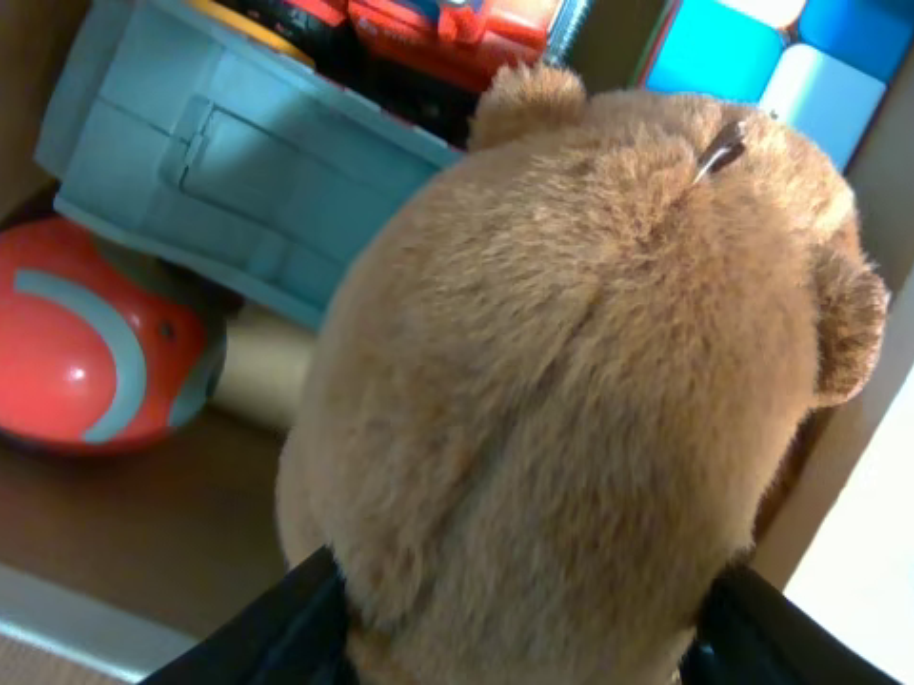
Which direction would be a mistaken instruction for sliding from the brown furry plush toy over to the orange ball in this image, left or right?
right
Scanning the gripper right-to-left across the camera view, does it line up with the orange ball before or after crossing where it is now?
after
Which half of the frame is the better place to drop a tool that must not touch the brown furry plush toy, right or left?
left
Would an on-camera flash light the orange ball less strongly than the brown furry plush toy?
yes
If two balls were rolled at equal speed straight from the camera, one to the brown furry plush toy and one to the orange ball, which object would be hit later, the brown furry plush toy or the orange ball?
the orange ball
